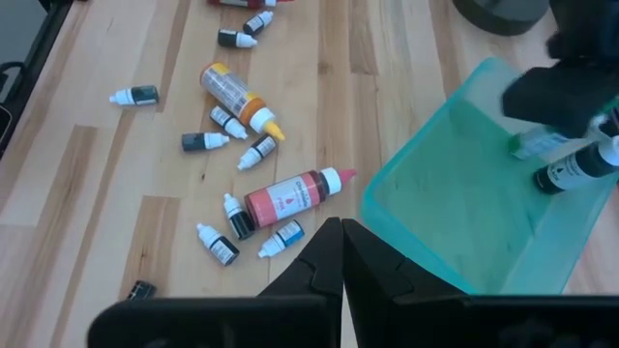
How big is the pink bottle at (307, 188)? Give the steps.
Real span: about 12.0 cm
Edge pixels: (249, 213), (354, 169)
Apparent span = sqrt((354 - 249)^2 + (213 - 169)^2) = 114 px
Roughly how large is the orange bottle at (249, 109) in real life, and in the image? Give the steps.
Real span: about 11.7 cm
Edge pixels: (206, 68), (282, 140)
Apparent span = sqrt((282 - 206)^2 + (140 - 68)^2) = 105 px
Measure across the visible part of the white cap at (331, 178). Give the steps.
Real span: about 2.6 cm
Edge pixels: (328, 168), (336, 192)
Apparent span = sqrt((336 - 328)^2 + (192 - 168)^2) = 25 px
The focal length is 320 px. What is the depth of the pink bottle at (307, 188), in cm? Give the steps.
Depth = focal length * real span / apparent span = 320 * 12.0 / 114 = 33.7 cm
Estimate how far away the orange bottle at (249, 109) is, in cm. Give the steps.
Depth = focal length * real span / apparent span = 320 * 11.7 / 105 = 35.7 cm
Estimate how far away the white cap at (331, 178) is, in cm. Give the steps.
Depth = focal length * real span / apparent span = 320 * 2.6 / 25 = 33.3 cm
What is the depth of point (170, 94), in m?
0.367
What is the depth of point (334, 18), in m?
0.452
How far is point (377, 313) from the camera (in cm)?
6.6
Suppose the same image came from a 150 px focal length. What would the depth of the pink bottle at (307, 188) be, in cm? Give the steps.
Depth = focal length * real span / apparent span = 150 * 12.0 / 114 = 15.8 cm
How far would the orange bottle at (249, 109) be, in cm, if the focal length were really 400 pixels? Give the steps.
Depth = focal length * real span / apparent span = 400 * 11.7 / 105 = 44.6 cm
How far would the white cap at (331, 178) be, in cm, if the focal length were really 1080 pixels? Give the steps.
Depth = focal length * real span / apparent span = 1080 * 2.6 / 25 = 112.3 cm
